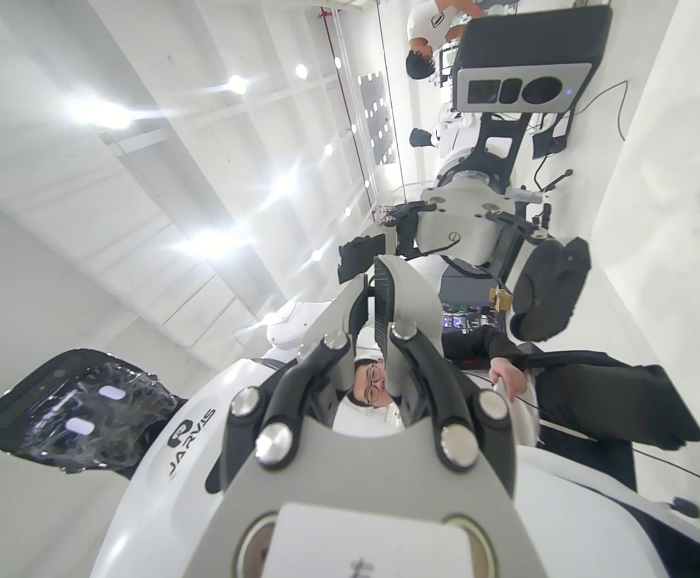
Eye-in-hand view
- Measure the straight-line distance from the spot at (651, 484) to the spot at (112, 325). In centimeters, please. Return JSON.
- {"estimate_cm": 537.8}
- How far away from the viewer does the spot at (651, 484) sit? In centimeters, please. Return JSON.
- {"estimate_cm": 90.7}
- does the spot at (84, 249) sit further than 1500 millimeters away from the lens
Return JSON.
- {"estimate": true}
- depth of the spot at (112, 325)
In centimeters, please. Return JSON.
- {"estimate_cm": 382.3}
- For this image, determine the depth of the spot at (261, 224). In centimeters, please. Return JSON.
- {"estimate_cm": 456.4}
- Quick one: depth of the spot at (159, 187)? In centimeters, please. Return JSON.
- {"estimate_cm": 379.6}
